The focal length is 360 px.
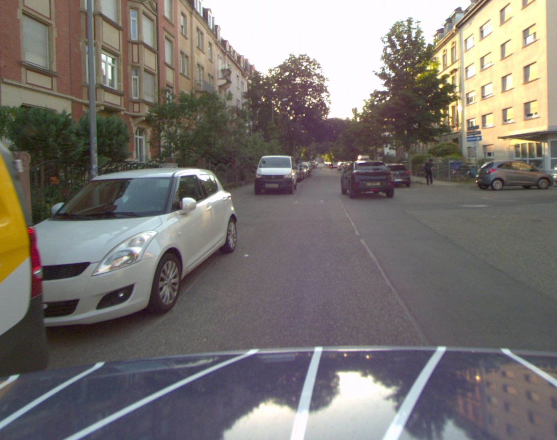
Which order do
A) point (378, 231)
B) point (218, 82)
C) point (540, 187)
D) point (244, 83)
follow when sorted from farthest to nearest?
point (244, 83)
point (218, 82)
point (540, 187)
point (378, 231)

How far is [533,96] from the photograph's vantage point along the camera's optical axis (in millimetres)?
23733

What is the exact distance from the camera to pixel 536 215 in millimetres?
9991

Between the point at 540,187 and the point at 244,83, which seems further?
the point at 244,83

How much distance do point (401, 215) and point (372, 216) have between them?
0.88 metres

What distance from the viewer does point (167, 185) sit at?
16.0ft

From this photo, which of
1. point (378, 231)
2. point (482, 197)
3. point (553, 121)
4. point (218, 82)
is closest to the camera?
point (378, 231)

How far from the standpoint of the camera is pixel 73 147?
8141 millimetres

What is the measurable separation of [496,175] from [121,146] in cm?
1615

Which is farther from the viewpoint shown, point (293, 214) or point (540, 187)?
point (540, 187)

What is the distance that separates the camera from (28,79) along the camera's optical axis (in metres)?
14.5

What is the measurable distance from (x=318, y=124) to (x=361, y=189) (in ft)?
98.9

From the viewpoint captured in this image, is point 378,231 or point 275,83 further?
point 275,83

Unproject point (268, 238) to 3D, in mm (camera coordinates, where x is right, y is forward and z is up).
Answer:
(-161, 8174, -361)

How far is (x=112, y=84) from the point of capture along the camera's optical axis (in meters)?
19.8

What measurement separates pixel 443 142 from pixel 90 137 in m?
36.4

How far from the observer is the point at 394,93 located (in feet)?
67.2

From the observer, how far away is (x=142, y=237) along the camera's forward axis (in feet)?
13.3

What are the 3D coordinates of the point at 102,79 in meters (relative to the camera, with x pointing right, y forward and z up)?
(-8.50, 18.14, 6.93)

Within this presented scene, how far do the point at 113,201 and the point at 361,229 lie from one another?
5.17 meters

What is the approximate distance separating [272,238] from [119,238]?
4404 mm

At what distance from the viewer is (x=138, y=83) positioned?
72.6 ft

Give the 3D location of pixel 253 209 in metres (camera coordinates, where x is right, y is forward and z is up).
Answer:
(-0.79, 13.12, 0.41)
